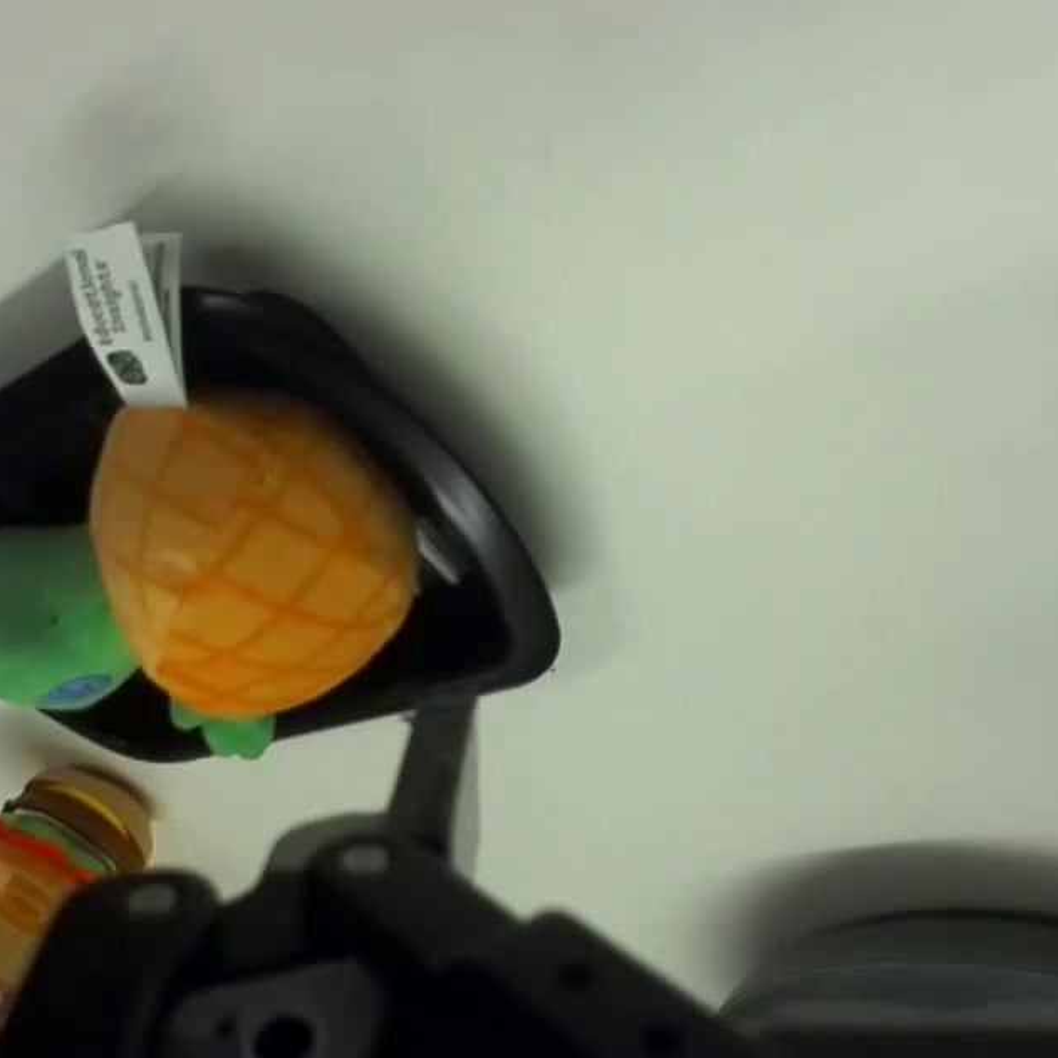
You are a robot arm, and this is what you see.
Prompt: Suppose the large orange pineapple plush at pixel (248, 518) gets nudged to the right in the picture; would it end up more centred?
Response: Yes.

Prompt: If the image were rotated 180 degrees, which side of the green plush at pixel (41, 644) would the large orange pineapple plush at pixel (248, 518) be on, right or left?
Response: Left.

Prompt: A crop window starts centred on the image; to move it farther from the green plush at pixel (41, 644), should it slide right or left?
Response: Right.

